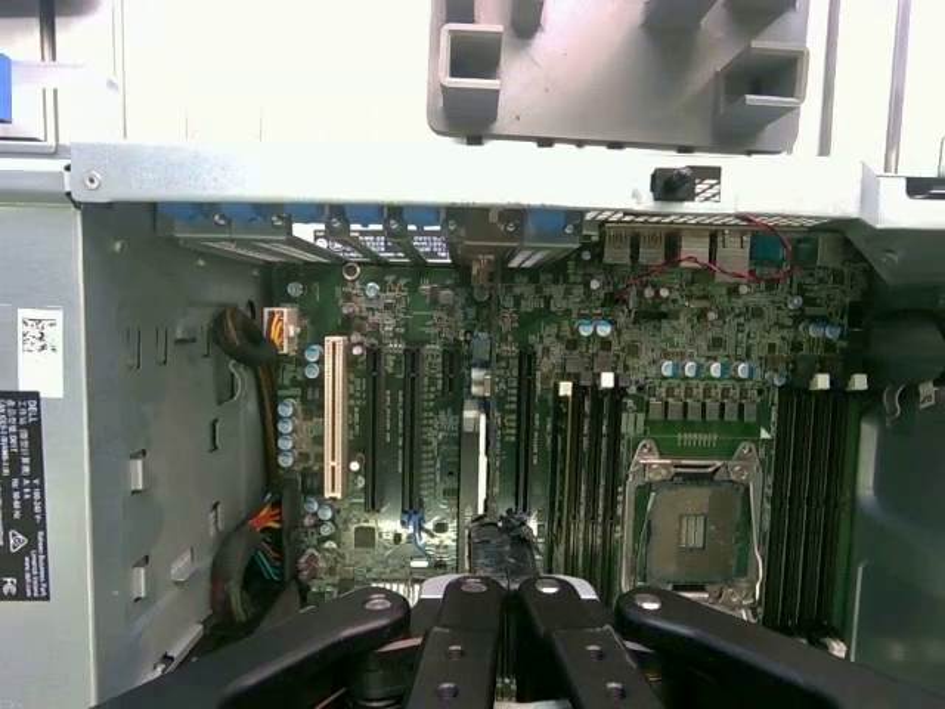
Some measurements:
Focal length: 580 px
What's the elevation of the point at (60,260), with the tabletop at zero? about 15.6 centimetres
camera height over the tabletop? about 32.5 centimetres
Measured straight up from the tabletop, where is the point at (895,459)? about 3.0 centimetres
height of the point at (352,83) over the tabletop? about 0.0 centimetres
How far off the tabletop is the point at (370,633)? about 23.4 centimetres
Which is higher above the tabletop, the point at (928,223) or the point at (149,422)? the point at (928,223)
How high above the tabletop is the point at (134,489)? about 12.6 centimetres
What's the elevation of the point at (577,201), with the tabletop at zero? about 16.2 centimetres
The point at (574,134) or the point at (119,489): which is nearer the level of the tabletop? the point at (574,134)
